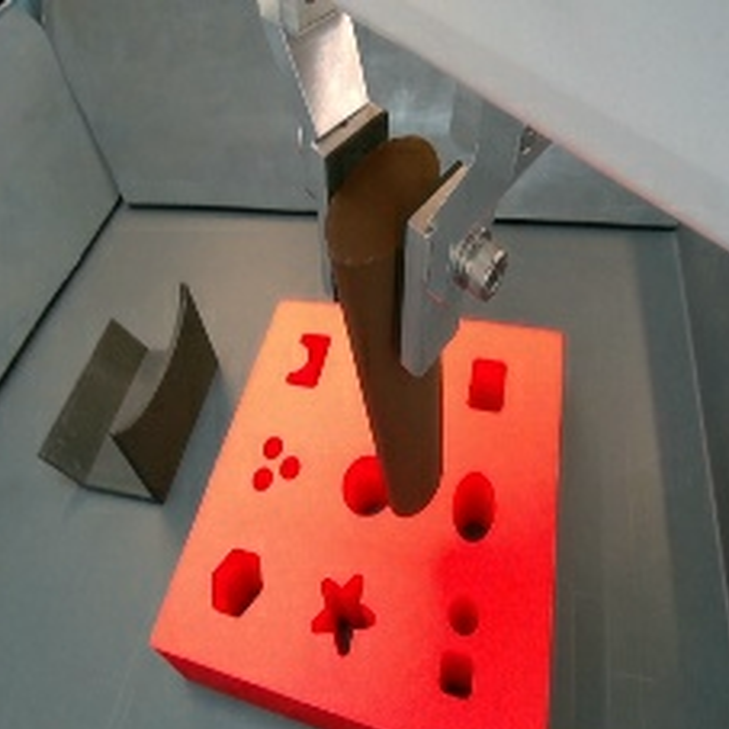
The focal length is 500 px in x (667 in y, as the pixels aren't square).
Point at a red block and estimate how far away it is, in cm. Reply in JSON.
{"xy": [297, 589], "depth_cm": 30.5}
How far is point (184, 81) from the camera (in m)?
0.59
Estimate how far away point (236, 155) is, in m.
0.58
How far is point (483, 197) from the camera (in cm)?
11.1
